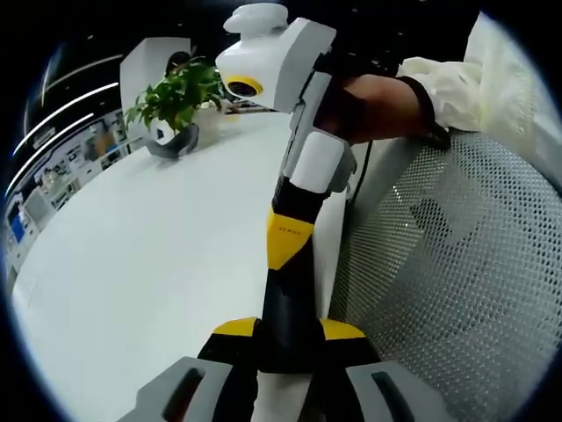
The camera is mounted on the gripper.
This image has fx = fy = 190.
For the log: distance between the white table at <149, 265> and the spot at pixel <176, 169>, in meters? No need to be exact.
0.30m

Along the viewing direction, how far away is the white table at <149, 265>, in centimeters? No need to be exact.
16cm

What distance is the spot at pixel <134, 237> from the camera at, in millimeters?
194mm

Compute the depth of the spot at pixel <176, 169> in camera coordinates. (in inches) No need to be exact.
15in

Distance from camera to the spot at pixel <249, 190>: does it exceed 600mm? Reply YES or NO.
NO

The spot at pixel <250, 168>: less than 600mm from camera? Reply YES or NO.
YES

